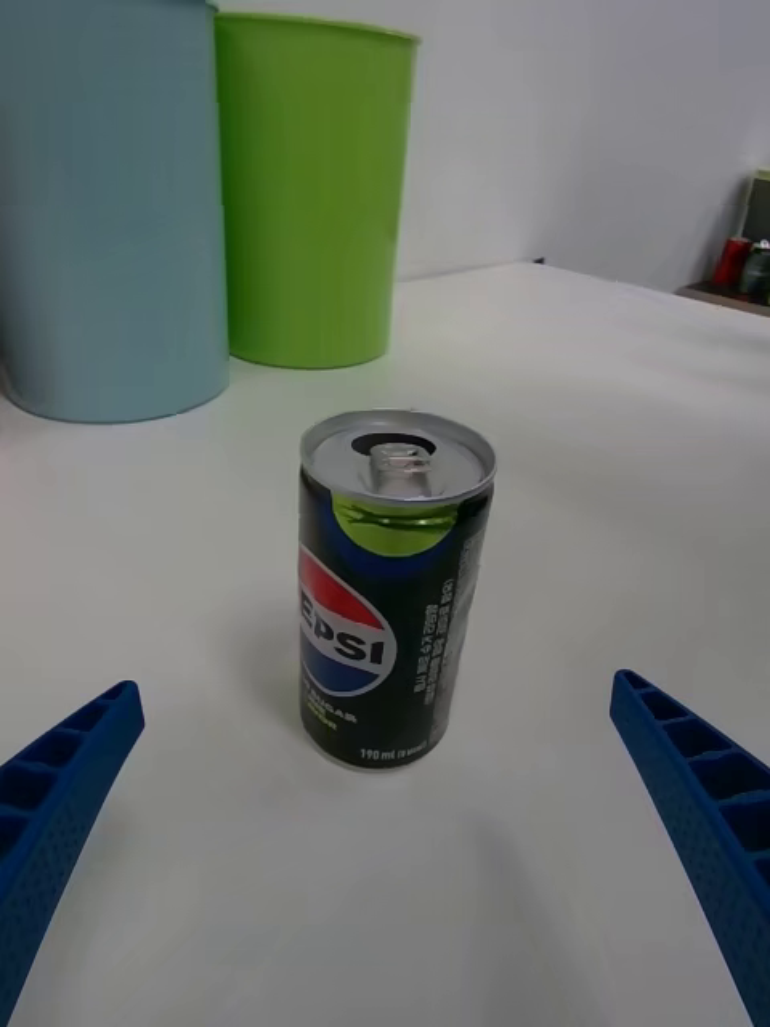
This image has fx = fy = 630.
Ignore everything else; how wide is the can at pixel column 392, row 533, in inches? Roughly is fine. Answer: 2 in
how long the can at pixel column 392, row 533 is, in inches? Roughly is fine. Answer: 4 in
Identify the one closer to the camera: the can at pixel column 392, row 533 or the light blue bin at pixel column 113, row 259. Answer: The can
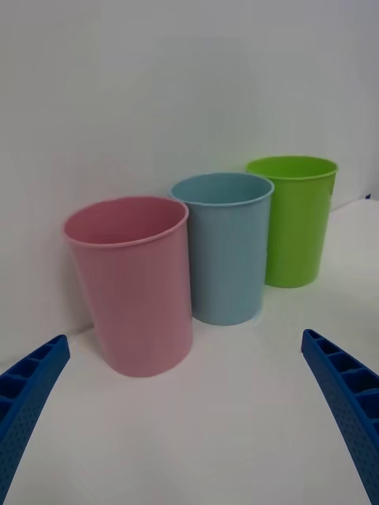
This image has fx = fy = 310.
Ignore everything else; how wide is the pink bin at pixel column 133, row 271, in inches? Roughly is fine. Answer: 6 in
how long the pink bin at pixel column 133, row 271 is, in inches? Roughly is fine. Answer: 11 in
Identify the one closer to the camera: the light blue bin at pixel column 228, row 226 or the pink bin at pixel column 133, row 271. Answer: The pink bin
